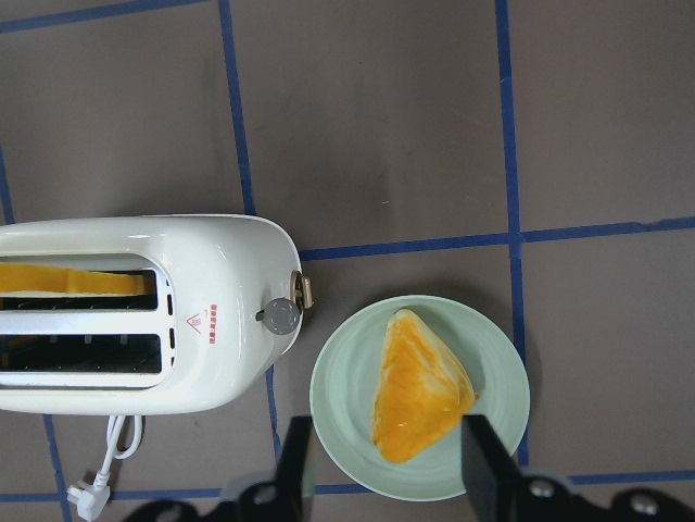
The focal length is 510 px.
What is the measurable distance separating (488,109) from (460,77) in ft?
0.118

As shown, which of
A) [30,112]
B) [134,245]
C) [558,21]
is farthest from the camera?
[30,112]

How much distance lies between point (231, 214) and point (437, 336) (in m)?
0.217

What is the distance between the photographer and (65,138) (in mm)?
481

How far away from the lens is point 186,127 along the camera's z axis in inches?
18.44

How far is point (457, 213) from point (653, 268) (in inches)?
7.05

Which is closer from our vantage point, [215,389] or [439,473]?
[215,389]

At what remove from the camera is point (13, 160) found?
49.0cm

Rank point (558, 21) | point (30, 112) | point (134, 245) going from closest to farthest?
point (134, 245)
point (558, 21)
point (30, 112)

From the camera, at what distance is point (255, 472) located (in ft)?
1.698

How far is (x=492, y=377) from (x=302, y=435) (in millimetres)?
365

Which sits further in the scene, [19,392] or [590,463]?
[590,463]

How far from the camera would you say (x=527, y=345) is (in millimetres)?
469

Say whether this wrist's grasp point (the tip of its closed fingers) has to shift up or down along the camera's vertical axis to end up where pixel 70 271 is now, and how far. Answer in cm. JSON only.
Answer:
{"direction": "up", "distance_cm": 5.2}

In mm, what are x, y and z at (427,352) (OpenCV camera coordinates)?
(68, 80, 441)

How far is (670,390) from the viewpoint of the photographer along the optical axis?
1.520 ft

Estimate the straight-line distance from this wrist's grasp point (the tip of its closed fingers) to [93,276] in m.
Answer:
0.213

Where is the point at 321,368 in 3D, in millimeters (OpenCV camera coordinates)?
(-26, 100, 471)

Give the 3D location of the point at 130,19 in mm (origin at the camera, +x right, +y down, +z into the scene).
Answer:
(-199, -220, 458)

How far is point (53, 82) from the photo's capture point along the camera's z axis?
0.474m

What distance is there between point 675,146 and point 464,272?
208mm

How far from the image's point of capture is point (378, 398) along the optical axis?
1.485 ft

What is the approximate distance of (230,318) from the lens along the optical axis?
31.7cm

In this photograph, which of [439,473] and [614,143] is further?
[439,473]

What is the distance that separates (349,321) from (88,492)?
329mm

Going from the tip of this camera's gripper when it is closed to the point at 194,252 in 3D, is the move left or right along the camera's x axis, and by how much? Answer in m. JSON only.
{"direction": "left", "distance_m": 0.109}

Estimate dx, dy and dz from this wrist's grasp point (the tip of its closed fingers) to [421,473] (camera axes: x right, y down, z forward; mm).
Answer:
(58, 148, 329)
